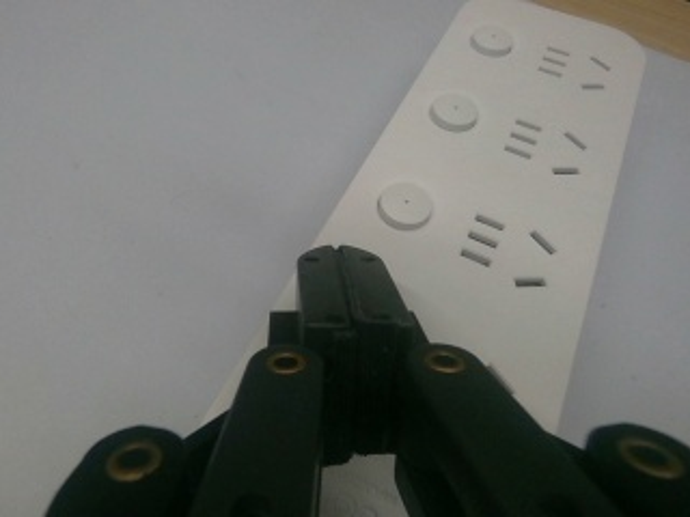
Operator: teleop here, will the round button at (404, 205) fit between the pads at 1 inch open?
Robot: Yes
Operator: How far is the round button at (404, 205) from me, looking through this camera (inches)? Leave out the unit.
Robot: 5.1
Operator: distance from camera to the power strip (inches)? Leave out the unit.
Robot: 5.3
